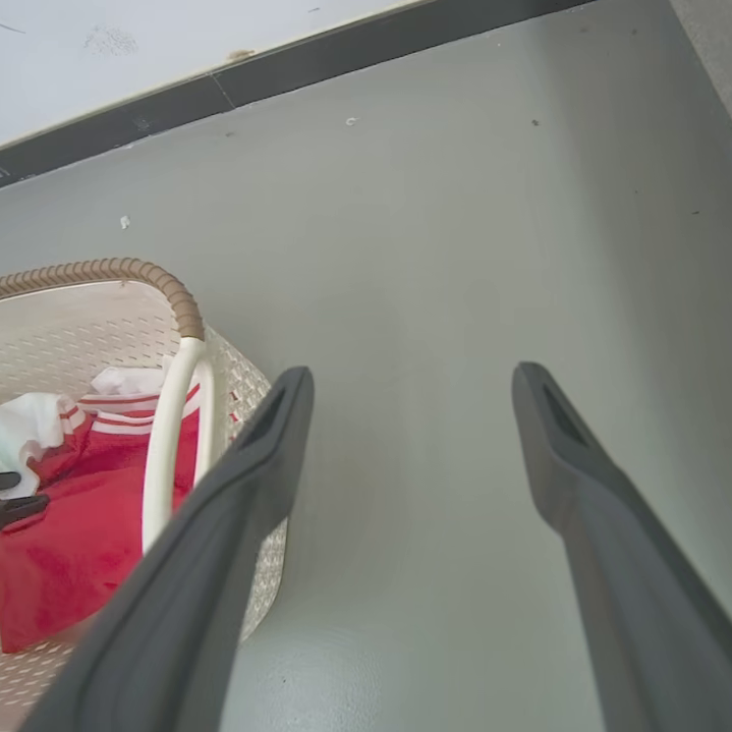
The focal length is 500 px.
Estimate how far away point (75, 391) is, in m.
0.40
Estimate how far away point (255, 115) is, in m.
0.50
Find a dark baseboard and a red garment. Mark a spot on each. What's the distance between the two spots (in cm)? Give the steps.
Dark baseboard: at (391, 36), depth ≈ 45.6 cm
Red garment: at (70, 550), depth ≈ 30.4 cm
Offset across the image ≈ 46.1 cm
Depth offset = 45.6 - 30.4 = 15.2 cm
Straight-line distance = √(offset across the image² + depth offset²) = √(46.1² + 15.2²) = 48.5 cm
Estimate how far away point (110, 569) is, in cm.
30.3
